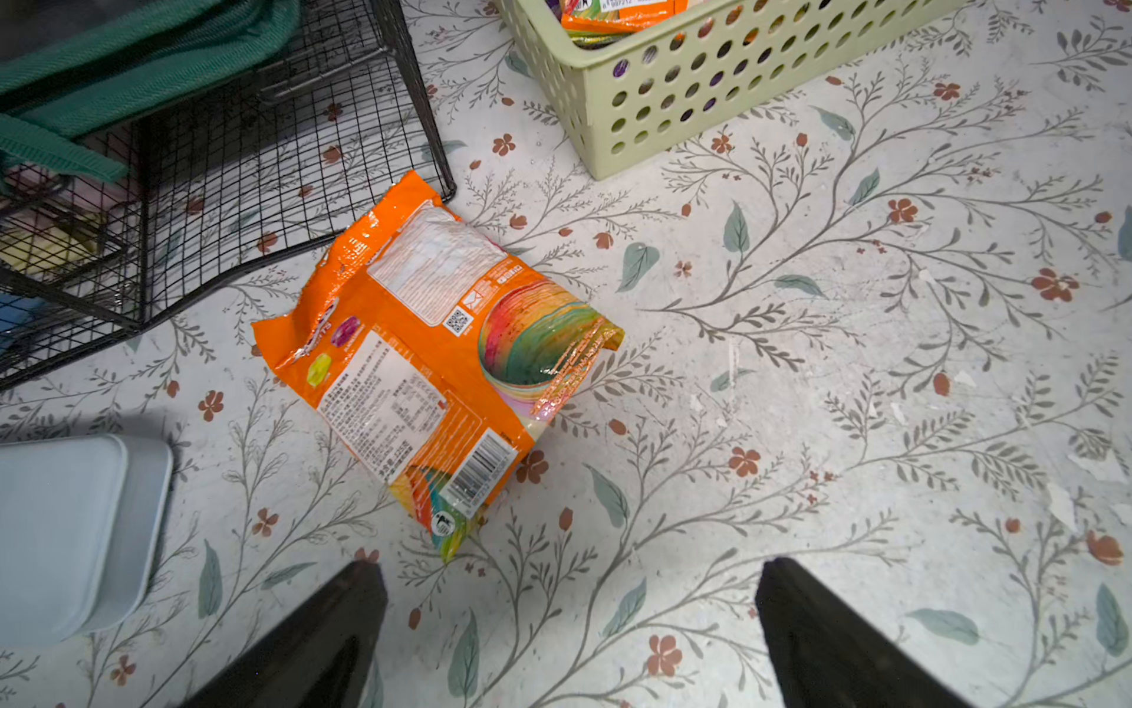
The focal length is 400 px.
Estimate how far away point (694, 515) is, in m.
0.186
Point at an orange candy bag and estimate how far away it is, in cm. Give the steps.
Position in the image: (438, 350)
Edge pixels: (348, 446), (502, 250)
Apparent size = sqrt((502 - 348)^2 + (446 - 250)^2) = 249 px
Physical size: about 12.3 cm
Distance = focal length * physical size / apparent size = 400 * 12.3 / 249 = 19.8 cm
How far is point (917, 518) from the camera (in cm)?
17.5
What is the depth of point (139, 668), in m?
0.195
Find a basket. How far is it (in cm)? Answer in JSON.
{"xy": [638, 94], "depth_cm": 20.3}
